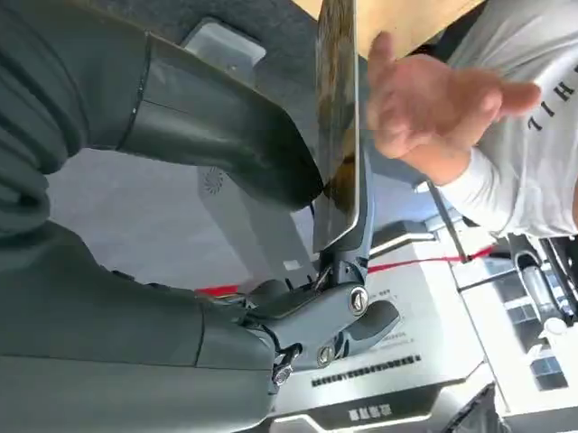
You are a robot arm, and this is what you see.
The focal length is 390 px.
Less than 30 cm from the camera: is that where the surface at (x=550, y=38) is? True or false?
false
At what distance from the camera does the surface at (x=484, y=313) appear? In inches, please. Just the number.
201.4
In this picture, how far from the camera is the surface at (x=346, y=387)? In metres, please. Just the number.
5.556
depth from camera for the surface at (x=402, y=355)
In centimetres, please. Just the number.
512.1
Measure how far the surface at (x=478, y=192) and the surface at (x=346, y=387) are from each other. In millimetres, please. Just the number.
5515
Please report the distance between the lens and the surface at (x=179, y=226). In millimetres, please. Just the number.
3212
